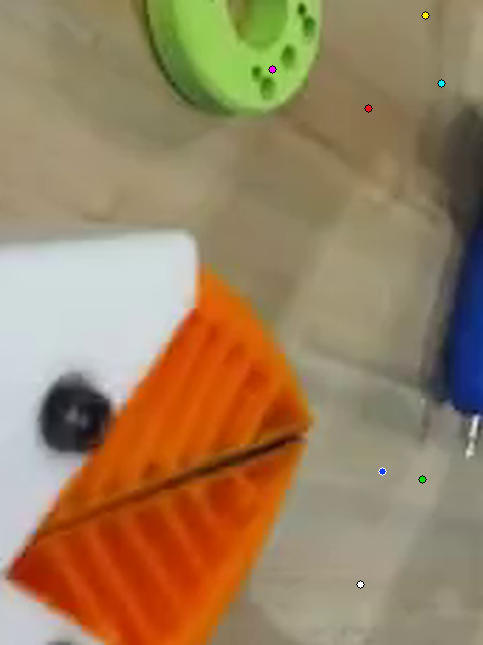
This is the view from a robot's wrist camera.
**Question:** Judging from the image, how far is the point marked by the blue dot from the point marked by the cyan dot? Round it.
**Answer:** 21 centimeters

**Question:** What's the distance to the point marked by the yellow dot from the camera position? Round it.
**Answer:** 52 centimeters

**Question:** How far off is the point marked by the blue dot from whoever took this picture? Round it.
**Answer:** 54 centimeters

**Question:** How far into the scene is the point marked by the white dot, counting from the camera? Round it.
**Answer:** 53 centimeters

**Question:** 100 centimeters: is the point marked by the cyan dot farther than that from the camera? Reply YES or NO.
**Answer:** NO

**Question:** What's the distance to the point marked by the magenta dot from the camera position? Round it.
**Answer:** 40 centimeters

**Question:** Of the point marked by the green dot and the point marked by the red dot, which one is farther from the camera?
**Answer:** The point marked by the green dot

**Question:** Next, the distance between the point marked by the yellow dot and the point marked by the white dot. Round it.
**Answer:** 29 centimeters

